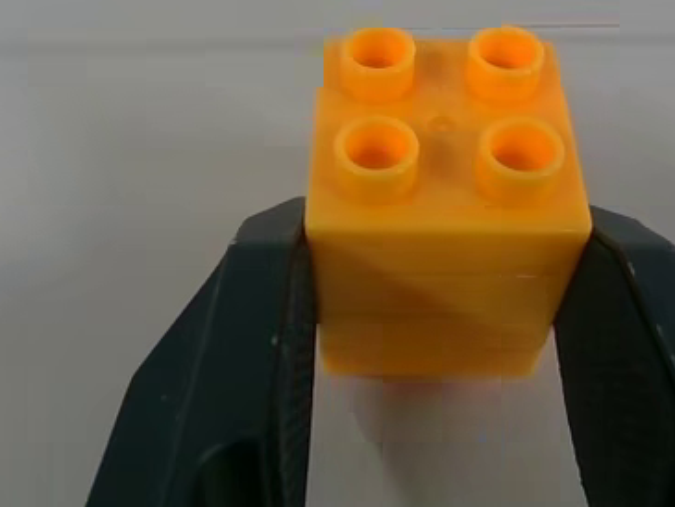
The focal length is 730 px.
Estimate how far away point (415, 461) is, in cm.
9.0
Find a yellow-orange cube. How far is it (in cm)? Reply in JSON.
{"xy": [446, 195], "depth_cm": 8.3}
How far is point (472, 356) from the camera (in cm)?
9.5
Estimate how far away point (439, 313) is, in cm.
9.3
